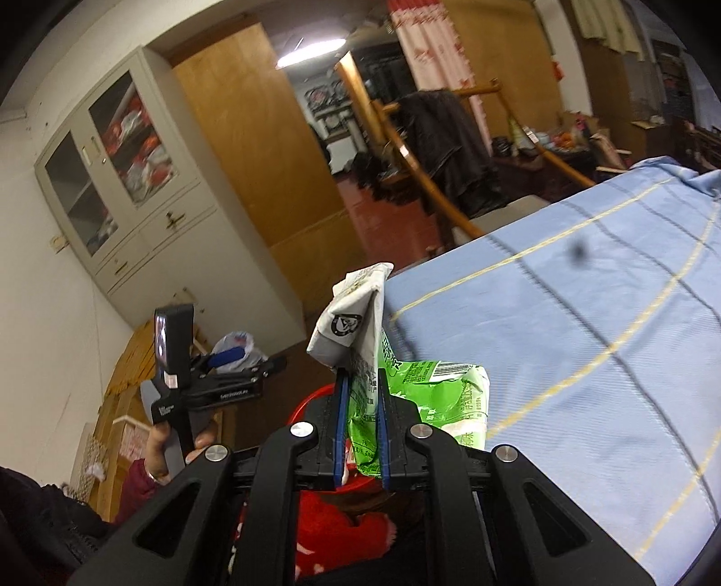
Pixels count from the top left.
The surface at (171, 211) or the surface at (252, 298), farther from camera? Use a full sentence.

Of the surface at (171, 211) and the surface at (252, 298), the more distant from the viewpoint is the surface at (252, 298).

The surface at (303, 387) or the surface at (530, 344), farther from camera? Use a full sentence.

Of the surface at (303, 387) and the surface at (530, 344), the more distant from the viewpoint is the surface at (303, 387).

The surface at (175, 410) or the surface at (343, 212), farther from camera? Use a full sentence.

Of the surface at (175, 410) and the surface at (343, 212), the more distant from the viewpoint is the surface at (343, 212).

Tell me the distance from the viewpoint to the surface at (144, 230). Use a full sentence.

Seen from the camera, the surface at (144, 230) lies at a depth of 919 mm.

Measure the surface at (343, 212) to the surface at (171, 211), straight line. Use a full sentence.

Taking depth into account, the surface at (343, 212) and the surface at (171, 211) are 971 mm apart.

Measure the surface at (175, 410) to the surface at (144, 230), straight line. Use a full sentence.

The segment joining the surface at (175, 410) and the surface at (144, 230) has a length of 1158 mm.

